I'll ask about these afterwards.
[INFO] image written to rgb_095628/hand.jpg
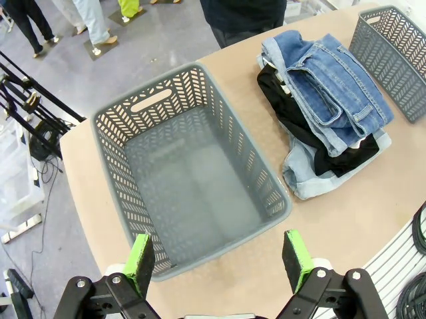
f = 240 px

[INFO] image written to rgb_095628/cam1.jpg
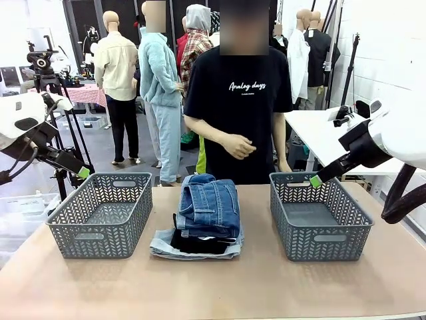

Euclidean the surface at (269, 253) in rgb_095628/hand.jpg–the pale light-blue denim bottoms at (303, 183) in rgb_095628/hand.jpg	14.0cm
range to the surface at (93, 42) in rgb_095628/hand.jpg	173.5cm
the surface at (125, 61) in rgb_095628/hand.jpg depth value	178.2cm
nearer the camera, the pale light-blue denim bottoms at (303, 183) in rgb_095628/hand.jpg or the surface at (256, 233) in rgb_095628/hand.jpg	the surface at (256, 233) in rgb_095628/hand.jpg
